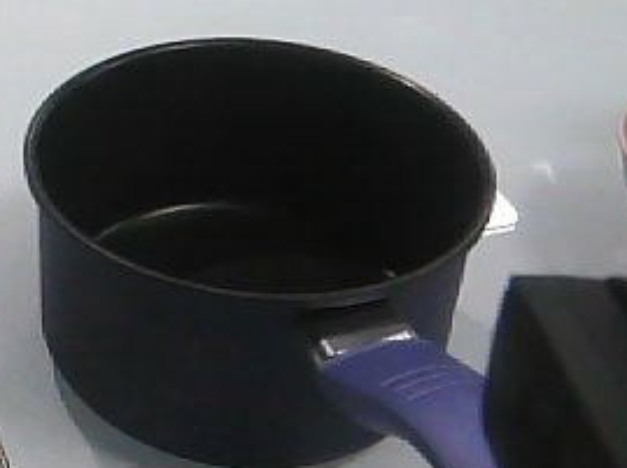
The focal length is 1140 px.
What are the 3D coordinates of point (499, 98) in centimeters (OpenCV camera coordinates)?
(10.1, -7.5, 64.2)

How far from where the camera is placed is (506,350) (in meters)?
0.11

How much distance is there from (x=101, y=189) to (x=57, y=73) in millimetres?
156

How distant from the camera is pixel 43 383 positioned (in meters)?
0.44

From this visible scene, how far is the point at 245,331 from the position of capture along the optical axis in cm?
36.1

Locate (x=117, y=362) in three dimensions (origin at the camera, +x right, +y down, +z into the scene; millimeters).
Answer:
(-67, 44, 394)

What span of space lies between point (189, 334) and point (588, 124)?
12.98 inches

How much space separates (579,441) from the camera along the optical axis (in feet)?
0.31

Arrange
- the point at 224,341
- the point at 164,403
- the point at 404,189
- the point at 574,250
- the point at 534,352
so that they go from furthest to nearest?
the point at 574,250, the point at 404,189, the point at 164,403, the point at 224,341, the point at 534,352

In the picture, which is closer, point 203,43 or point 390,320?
point 390,320

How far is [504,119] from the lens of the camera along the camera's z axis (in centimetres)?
62.2

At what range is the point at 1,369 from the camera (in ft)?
1.44

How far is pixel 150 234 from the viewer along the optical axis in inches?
19.92

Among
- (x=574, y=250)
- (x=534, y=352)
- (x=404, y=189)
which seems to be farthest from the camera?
(x=574, y=250)

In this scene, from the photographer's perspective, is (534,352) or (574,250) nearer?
(534,352)

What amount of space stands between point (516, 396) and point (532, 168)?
489 mm

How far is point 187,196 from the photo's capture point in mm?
519

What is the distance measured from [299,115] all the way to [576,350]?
39.3cm

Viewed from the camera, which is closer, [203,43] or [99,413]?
[99,413]

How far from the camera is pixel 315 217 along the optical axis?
0.51 m

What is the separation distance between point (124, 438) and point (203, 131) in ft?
0.47

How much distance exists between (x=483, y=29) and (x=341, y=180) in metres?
0.26

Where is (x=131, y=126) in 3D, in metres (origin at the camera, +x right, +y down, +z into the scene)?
(-0.077, -0.045, 0.484)
